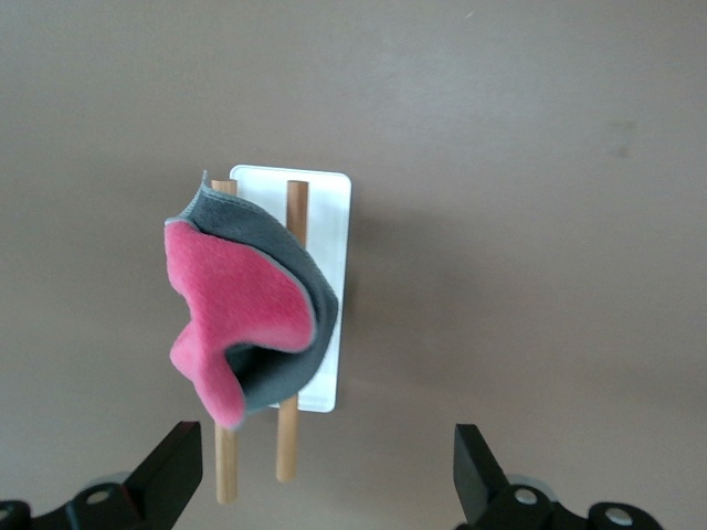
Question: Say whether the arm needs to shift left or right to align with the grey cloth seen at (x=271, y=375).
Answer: Left.

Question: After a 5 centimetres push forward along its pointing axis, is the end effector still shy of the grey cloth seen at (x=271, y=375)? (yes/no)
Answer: Yes.

